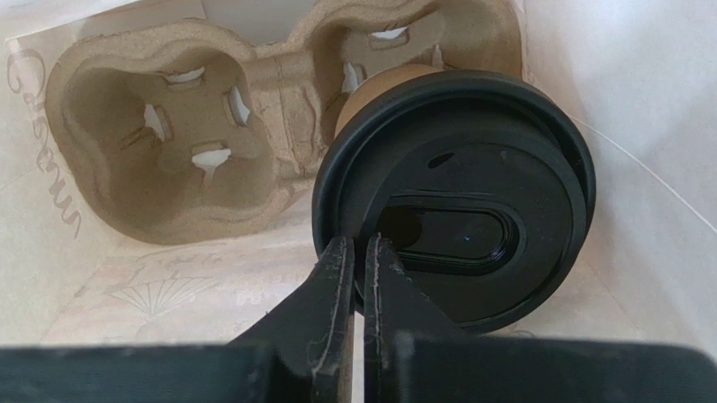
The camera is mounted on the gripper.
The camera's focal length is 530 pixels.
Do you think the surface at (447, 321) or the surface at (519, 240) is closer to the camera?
surface at (447, 321)
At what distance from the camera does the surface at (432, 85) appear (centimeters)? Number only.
15
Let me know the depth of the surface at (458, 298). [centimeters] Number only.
16
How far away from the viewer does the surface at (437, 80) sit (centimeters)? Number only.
15
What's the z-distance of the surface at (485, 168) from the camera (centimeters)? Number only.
15
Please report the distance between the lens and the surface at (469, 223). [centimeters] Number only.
16
